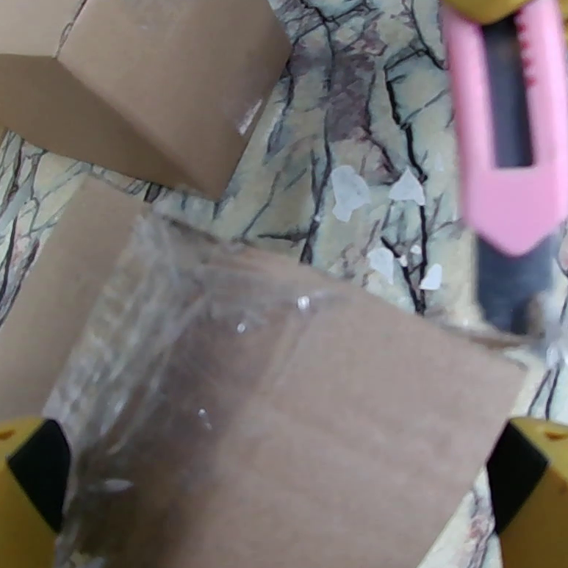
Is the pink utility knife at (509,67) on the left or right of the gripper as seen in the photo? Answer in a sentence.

For the pink utility knife at (509,67), it's right.

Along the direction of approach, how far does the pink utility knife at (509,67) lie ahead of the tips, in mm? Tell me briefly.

Estimated 34 millimeters.

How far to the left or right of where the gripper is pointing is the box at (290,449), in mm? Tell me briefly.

7 millimeters to the right or so.

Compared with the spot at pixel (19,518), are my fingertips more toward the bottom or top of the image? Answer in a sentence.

The fingertips are closer to the top edge than the spot at pixel (19,518).

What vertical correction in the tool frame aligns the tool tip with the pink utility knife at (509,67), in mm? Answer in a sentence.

Move 67 millimeters up.

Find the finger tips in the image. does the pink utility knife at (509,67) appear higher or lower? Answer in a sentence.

The pink utility knife at (509,67) is higher in the image.

